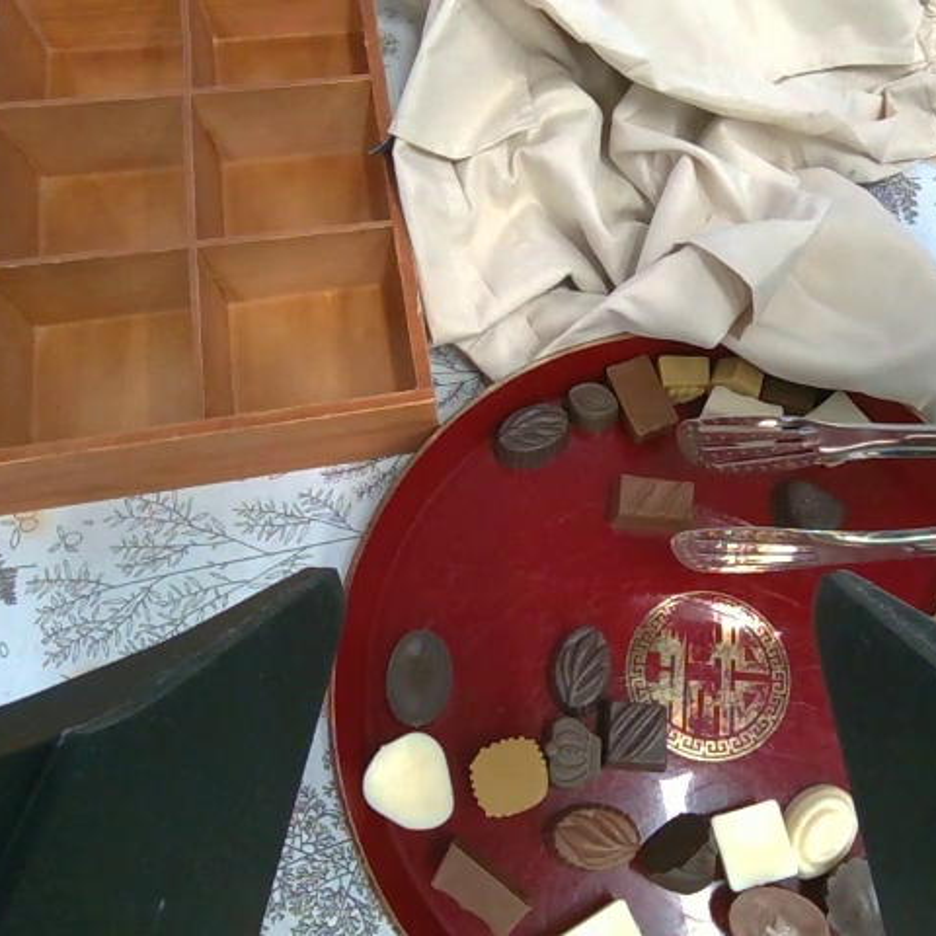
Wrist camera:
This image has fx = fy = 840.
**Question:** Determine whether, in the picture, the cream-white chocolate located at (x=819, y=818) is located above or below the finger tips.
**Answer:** below

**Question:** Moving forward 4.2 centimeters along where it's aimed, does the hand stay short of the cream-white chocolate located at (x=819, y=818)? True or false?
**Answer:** false

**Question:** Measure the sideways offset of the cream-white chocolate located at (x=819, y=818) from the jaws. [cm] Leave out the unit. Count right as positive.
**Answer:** 9.0

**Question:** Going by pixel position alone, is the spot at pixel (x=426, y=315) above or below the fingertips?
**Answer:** above

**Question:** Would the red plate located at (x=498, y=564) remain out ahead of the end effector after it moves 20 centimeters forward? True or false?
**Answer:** false

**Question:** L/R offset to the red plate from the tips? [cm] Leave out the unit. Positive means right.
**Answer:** -3.7

